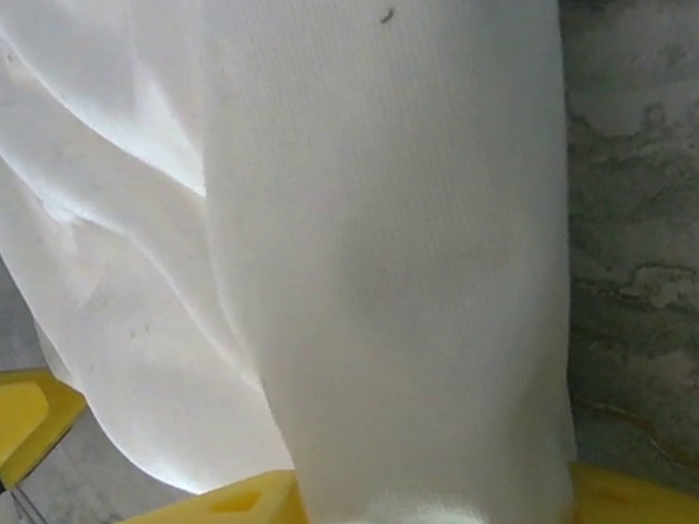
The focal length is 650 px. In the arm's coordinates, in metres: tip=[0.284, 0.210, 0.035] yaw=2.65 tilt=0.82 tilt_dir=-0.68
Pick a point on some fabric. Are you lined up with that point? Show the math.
Fabric: at (255, 81)
Going straight down, the gripper lands at: (427, 496)
Error right in the picture: about -0.016 m
Error up in the picture: about 0.059 m
Picture right, in the arm's axes = (cos(yaw), sin(yaw)) = (cos(2.65), sin(2.65)) = (-0.882, 0.472)
Picture up, in the arm's axes = (-sin(yaw), cos(yaw)) = (-0.472, -0.882)
Move = error right * picture right + error up * picture up = -0.016 * (-0.882, 0.472) + 0.059 * (-0.472, -0.882) = (-0.014, -0.060) m
Target = tip + move = (0.284, 0.210) + (-0.014, -0.060) = (0.270, 0.150) m
Length of the move = sqrt((-0.014)^2 + (-0.060)^2) = 0.062 m
Lined up (within 0.02 m)? 0.062 >= 0.02, so no
